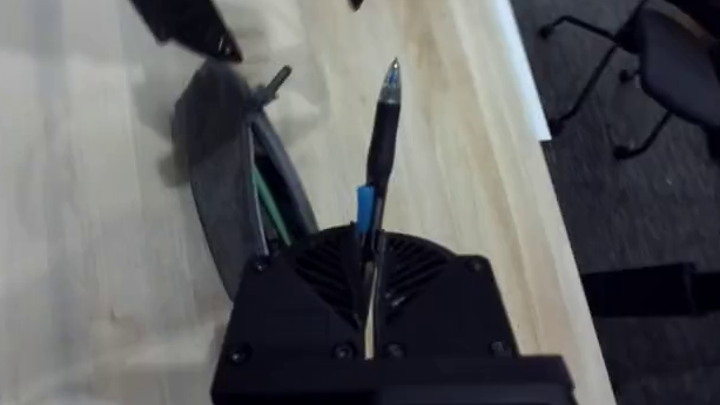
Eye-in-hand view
Any idea how far pixel 535,51 is from pixel 421,177 in metres? Answer in JSON.
Answer: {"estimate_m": 1.83}
From the viewpoint of this shot, is pixel 702,248 under 1 metre away? Answer in JSON.
Answer: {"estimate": false}
Determine whether pixel 685,168 or pixel 585,203 is closer to the camera. Answer in JSON.
Answer: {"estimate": "pixel 585,203"}
